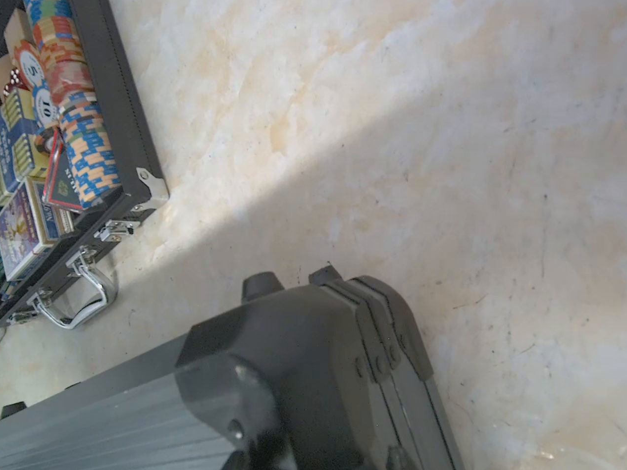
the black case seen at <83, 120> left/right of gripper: left
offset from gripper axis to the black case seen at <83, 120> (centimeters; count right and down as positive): [-16.9, -6.4]
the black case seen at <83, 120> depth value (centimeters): 23.1
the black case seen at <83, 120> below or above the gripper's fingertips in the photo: above
